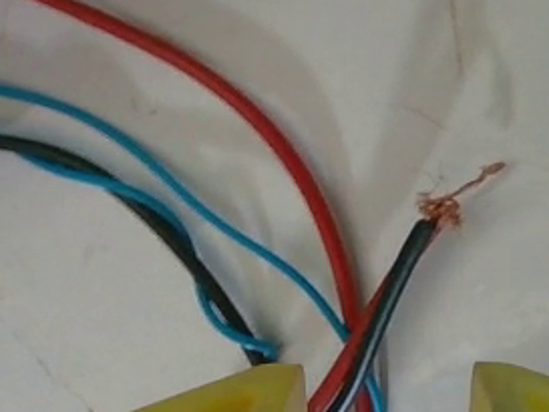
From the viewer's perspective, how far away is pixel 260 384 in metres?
0.088

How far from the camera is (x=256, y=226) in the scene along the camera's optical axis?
5.72 inches

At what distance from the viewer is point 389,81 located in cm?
12.1

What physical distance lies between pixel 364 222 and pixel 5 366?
10.3cm

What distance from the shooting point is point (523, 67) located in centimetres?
11.1

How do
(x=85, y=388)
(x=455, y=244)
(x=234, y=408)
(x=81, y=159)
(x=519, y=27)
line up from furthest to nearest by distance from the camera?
1. (x=85, y=388)
2. (x=81, y=159)
3. (x=455, y=244)
4. (x=519, y=27)
5. (x=234, y=408)

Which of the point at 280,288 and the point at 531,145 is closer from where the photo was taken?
the point at 531,145

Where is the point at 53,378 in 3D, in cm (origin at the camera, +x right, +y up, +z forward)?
(-4.9, -3.8, 19.0)

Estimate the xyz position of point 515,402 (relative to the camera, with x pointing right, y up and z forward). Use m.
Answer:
(0.025, -0.020, 0.080)

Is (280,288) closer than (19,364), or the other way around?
(280,288)

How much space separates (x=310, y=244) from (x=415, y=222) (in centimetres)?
2.0

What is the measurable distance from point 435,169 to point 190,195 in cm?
4.7

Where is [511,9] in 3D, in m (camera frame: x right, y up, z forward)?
(0.034, 0.028, 0.108)

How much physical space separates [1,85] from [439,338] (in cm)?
9.4

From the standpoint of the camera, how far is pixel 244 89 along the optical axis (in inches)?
5.24

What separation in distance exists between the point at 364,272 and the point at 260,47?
0.142 ft

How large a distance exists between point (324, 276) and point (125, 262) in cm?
4.3

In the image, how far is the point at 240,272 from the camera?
15.2 cm

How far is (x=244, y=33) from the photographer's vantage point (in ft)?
0.421

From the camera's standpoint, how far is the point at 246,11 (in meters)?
0.126

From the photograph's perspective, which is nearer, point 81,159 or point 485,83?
point 485,83

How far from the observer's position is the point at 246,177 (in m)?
0.141

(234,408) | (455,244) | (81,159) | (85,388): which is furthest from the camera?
(85,388)
